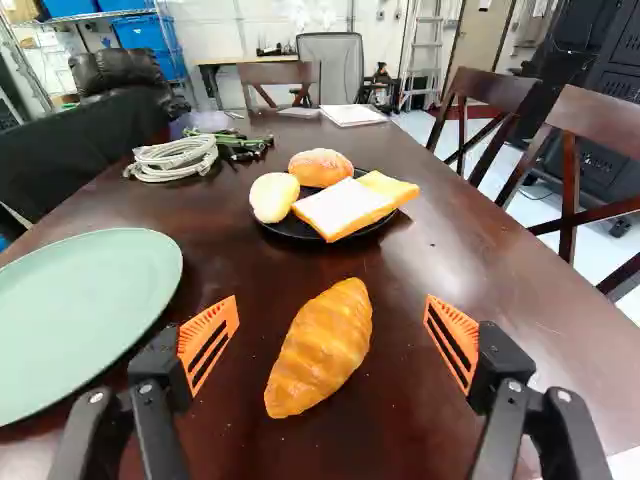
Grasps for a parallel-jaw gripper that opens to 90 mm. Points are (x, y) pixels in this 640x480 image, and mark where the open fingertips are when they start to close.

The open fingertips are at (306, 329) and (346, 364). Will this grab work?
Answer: No

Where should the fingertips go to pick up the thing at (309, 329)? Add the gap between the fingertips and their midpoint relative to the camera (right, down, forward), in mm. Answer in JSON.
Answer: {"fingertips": [[291, 316], [366, 382]], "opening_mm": 90, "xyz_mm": [-4, 85, 212]}

